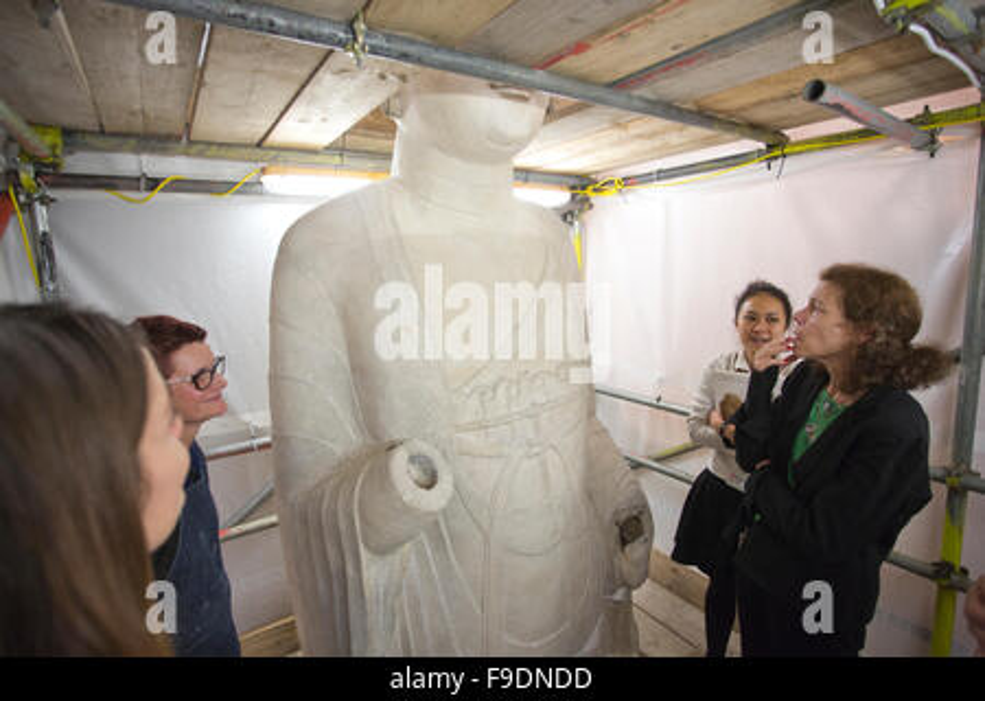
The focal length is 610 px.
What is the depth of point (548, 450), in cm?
164.8
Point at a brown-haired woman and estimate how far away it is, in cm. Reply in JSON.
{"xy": [830, 463], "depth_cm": 185.7}
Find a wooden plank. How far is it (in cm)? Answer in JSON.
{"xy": [765, 106], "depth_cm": 218.6}
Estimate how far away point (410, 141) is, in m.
1.620
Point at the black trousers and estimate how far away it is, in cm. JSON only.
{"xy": [786, 627], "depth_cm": 198.6}
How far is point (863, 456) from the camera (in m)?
1.785
